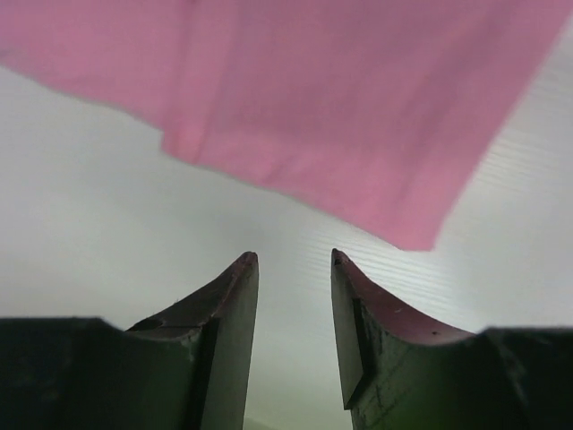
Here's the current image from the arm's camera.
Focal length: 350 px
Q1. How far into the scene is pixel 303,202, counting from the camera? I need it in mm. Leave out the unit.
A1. 249

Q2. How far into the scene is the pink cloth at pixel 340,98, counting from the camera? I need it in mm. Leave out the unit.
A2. 223

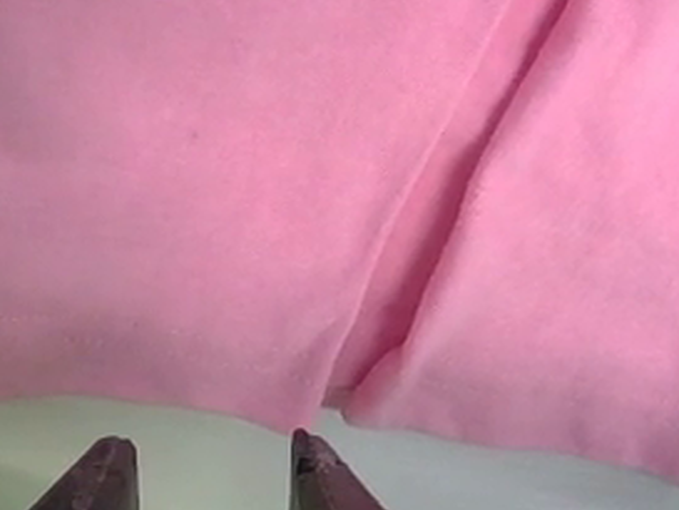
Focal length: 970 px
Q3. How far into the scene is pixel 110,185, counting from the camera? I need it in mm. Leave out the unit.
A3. 188

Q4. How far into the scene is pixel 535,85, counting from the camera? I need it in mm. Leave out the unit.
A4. 196

